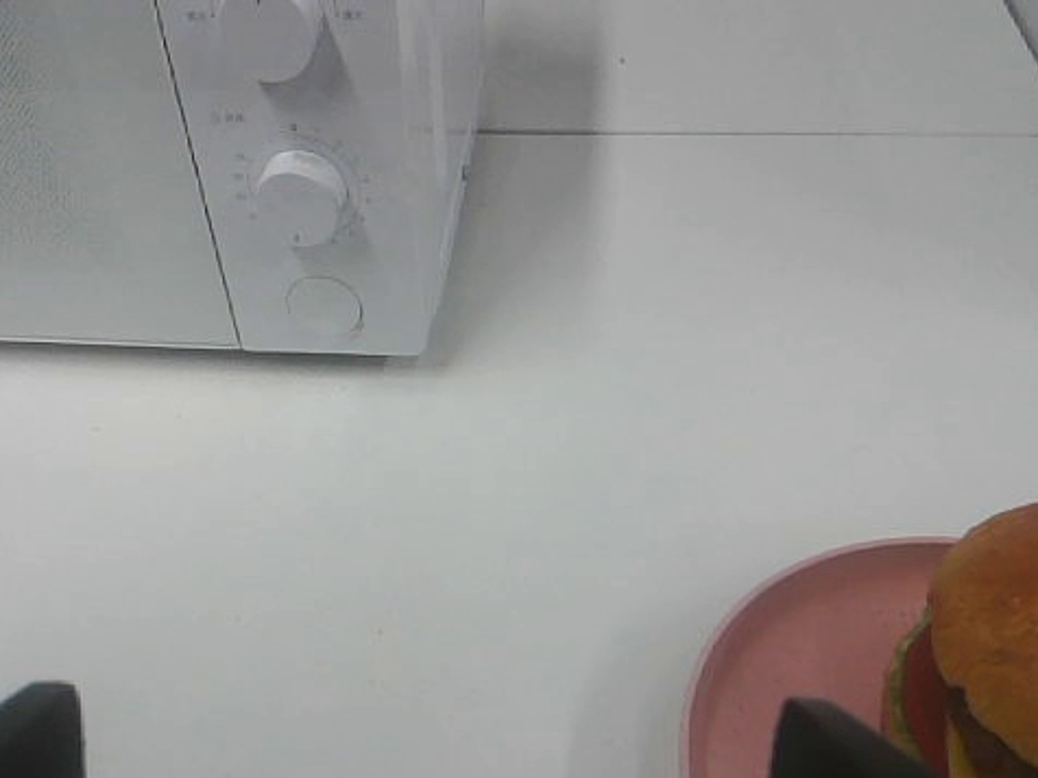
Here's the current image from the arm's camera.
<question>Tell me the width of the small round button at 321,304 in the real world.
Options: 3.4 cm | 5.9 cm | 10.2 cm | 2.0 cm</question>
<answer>3.4 cm</answer>
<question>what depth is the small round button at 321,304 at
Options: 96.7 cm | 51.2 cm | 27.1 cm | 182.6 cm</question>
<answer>51.2 cm</answer>
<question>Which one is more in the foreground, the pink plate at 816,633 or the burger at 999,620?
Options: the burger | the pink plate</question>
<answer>the burger</answer>
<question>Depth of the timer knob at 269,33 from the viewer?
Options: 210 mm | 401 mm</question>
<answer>401 mm</answer>
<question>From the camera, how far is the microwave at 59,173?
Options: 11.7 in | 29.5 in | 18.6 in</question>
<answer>18.6 in</answer>
